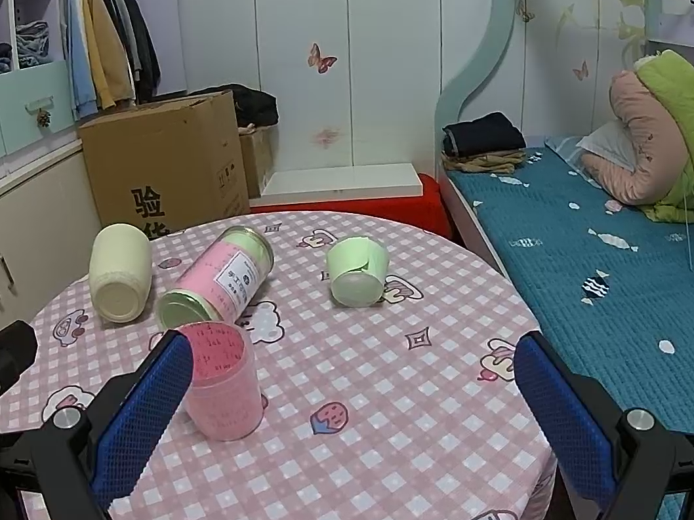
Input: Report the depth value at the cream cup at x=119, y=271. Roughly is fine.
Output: 36cm.
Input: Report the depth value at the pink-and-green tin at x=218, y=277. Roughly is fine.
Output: 34cm.
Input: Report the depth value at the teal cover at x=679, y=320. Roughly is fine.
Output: 65cm.
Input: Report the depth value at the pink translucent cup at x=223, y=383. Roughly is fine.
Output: 23cm.
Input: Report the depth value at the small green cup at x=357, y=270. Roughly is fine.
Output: 37cm.
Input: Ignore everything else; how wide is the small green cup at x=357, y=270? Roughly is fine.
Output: 6cm.
